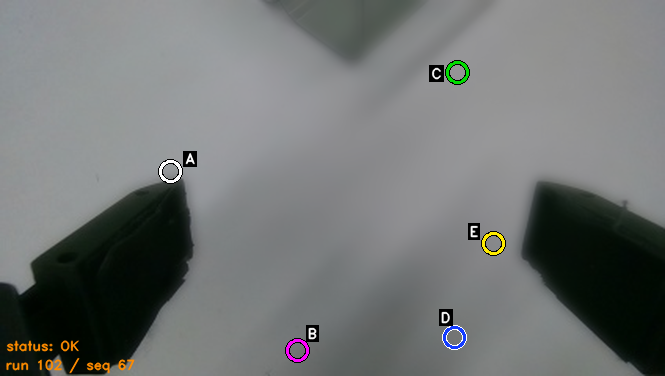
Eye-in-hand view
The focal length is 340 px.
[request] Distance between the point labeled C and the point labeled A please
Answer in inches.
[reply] 5.8
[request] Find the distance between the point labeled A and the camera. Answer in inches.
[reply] 6.4
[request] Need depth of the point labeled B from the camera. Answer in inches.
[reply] 5.1
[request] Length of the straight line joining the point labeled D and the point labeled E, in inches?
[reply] 1.6
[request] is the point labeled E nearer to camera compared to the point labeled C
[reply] yes
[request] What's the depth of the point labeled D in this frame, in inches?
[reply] 5.0
